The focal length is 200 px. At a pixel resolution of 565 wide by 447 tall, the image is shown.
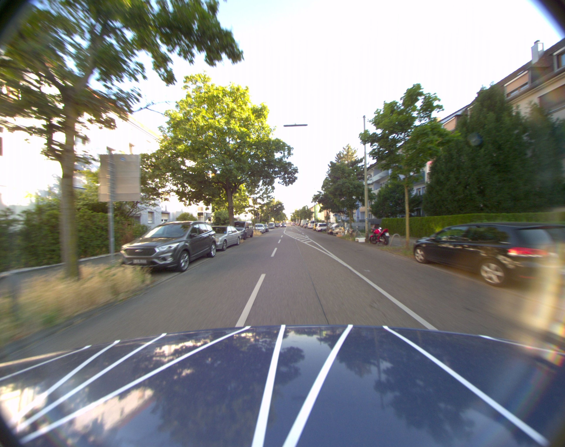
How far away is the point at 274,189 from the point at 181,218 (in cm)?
1396

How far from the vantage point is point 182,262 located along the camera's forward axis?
6.56 meters

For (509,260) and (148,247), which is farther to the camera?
(148,247)

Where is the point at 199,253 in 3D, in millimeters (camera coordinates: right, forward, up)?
(-3334, 7846, -1076)

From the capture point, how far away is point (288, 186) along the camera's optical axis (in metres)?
18.1

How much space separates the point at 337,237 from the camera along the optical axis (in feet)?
66.1

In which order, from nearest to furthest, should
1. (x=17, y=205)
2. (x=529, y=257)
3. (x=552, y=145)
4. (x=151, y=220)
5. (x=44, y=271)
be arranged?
(x=529, y=257), (x=44, y=271), (x=552, y=145), (x=17, y=205), (x=151, y=220)

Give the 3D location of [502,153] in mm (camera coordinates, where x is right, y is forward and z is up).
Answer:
(13630, 12343, 4464)

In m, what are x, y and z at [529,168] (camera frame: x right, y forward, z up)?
(13.84, 11.18, 3.22)

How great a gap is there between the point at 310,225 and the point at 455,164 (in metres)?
34.9

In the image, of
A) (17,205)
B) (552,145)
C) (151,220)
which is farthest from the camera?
(151,220)

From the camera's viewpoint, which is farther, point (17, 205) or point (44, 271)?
point (17, 205)

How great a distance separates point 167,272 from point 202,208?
2969cm

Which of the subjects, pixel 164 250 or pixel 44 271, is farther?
pixel 44 271

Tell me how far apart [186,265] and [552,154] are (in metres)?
19.2

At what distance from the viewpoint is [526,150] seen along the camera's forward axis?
11478mm

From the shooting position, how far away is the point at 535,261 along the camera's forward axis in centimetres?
404

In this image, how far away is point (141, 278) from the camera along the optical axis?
203 inches

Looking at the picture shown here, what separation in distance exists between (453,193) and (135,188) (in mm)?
17596

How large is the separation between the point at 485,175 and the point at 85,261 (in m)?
21.5

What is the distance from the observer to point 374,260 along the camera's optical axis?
340 inches

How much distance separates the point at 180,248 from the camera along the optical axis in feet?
21.3

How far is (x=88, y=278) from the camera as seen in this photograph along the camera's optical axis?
4599mm
